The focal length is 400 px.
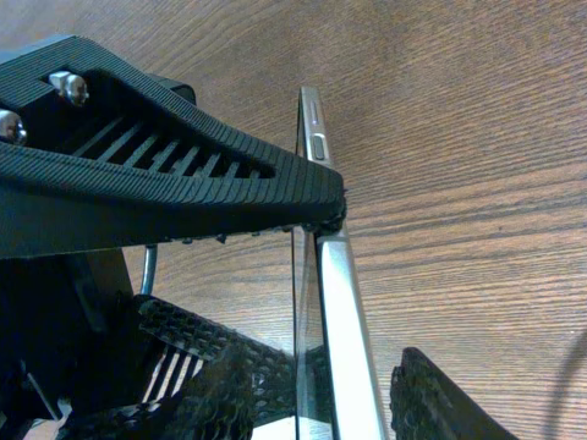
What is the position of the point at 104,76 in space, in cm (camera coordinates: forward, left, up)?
(9.4, 4.3, 3.3)

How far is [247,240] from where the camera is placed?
281mm

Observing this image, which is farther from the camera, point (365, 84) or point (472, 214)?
point (365, 84)

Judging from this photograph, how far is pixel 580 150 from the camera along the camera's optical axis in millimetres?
159

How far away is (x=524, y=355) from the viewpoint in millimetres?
180

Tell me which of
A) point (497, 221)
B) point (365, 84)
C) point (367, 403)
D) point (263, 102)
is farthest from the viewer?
point (263, 102)

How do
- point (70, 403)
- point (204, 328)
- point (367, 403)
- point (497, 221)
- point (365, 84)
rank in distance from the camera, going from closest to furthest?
point (367, 403) < point (70, 403) < point (204, 328) < point (497, 221) < point (365, 84)

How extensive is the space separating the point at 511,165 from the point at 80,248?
0.576ft

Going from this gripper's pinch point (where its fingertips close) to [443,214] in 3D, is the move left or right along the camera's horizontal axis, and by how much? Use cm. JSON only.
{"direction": "right", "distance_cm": 6.9}

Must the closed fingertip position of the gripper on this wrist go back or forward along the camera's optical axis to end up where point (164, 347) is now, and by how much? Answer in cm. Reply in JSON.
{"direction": "forward", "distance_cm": 5.1}

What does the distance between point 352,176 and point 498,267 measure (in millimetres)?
91

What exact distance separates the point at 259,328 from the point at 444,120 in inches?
7.26

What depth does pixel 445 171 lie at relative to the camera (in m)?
0.194

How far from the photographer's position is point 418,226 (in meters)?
0.206

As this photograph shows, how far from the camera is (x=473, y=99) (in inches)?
7.20

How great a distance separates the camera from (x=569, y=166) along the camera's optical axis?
162 mm

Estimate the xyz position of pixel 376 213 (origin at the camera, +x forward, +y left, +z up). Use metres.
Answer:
(0.220, -0.047, 0.004)

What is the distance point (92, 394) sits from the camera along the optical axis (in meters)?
0.130

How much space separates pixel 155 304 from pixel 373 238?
4.71 inches

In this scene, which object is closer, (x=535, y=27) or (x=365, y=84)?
(x=535, y=27)

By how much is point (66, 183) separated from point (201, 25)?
10.38 inches

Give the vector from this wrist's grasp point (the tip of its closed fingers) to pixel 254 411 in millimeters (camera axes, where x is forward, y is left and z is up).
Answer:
(29, 19, -25)

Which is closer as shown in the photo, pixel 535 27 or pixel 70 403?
pixel 70 403

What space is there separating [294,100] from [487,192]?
128mm

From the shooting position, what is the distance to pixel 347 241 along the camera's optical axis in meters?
0.082

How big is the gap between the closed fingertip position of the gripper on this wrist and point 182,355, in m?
0.069

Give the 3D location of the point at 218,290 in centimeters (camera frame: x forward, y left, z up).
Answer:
(30.5, 5.6, -5.3)
